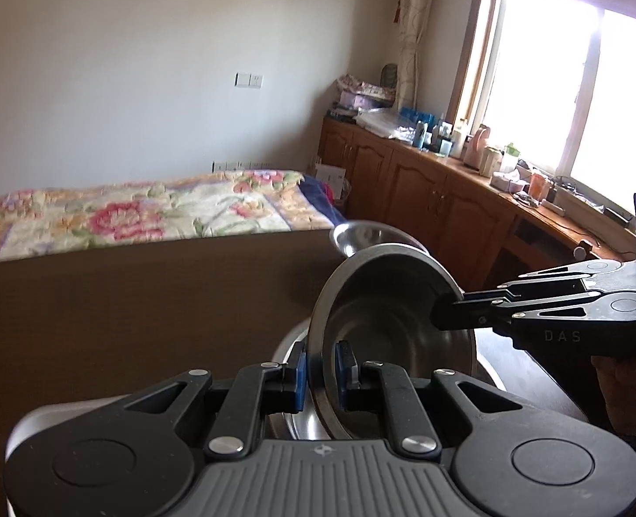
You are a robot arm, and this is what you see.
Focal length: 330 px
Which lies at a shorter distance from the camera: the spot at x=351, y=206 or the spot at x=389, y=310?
spot at x=389, y=310

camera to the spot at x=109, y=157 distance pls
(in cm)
158.5

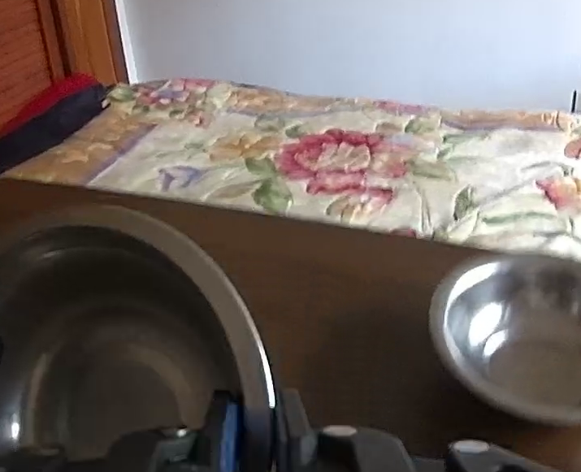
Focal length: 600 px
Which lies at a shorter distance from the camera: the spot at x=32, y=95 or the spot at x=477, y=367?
spot at x=477, y=367

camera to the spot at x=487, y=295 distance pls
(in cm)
32.4

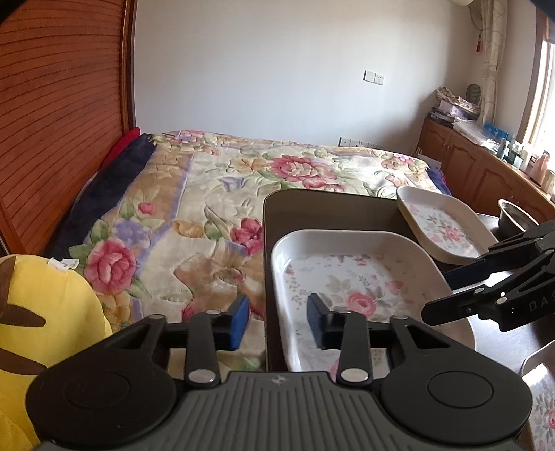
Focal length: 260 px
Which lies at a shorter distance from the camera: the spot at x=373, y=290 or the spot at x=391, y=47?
spot at x=373, y=290

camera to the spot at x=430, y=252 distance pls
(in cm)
23.5

